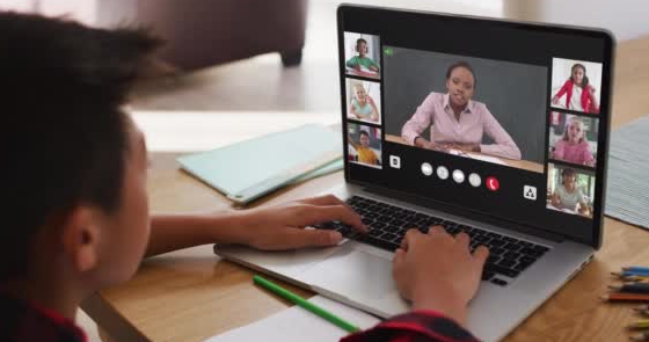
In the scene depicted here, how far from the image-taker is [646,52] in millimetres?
1611

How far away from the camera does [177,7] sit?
10.7ft

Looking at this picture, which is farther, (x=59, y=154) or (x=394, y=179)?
(x=394, y=179)

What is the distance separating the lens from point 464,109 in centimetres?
99

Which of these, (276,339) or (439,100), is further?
(439,100)

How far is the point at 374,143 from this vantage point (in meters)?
1.10

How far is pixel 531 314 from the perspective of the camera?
83cm

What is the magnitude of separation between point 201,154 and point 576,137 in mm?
579

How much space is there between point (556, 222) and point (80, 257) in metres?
0.54

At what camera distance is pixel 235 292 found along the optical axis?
902 mm

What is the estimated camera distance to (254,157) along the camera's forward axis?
126 cm

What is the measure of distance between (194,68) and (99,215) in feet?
9.19

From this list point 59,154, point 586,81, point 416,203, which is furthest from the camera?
point 416,203

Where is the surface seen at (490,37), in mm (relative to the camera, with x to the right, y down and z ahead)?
(186, -149, 952)

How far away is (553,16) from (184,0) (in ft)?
5.57

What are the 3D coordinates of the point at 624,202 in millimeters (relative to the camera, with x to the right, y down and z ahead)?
(369, 39, 1050)

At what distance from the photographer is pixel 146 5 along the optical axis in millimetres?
3224

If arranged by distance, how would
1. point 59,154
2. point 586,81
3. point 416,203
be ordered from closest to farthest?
point 59,154 < point 586,81 < point 416,203

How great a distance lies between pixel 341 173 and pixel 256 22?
2301mm

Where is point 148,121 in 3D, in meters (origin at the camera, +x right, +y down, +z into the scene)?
(-0.62, -0.18, 3.02)

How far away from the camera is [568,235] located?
3.11 feet

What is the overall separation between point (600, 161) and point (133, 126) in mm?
485

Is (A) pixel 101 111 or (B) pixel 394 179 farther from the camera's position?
(B) pixel 394 179
